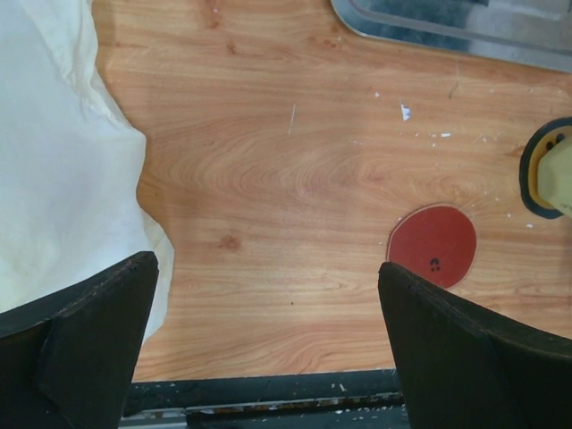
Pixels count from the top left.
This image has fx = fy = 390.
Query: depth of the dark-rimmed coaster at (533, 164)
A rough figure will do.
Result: 351 millimeters
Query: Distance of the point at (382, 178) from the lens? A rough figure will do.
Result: 319 millimeters
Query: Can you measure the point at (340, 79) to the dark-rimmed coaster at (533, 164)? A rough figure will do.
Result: 196 millimeters
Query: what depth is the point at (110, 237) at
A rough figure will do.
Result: 227 millimeters
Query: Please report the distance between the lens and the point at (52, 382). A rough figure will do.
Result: 76 millimeters
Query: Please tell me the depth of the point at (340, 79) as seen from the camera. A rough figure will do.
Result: 295 millimeters
